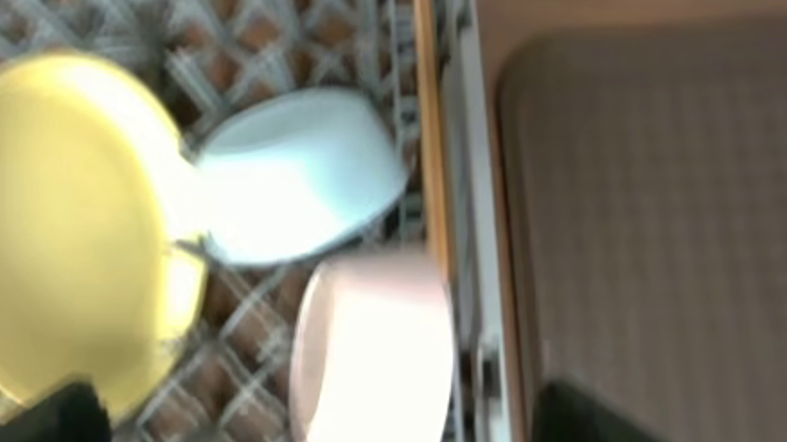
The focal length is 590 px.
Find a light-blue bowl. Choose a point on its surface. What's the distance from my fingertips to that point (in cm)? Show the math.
Where the fingertips would meet: pixel (304, 410), depth ≈ 9.5 cm
Light-blue bowl: pixel (297, 176), depth ≈ 27.5 cm
Forward = object depth − fingertip depth = 27.5 − 9.5 = 18.0 cm
Right of the fingertips ≈ -0.5 cm
Down from the fingertips ≈ -4.6 cm
Distance = √(forward² + right² + down²) = √(18.0² + (-0.5)² + (-4.6)²) = 18.6 cm
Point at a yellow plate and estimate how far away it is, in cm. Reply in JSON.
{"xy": [56, 230], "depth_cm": 30.1}
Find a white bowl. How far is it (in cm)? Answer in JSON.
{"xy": [378, 365], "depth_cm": 24.4}
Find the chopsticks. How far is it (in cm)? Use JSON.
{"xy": [426, 96], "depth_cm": 33.6}
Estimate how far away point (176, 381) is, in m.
0.367
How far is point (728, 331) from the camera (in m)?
0.341
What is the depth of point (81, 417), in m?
0.089
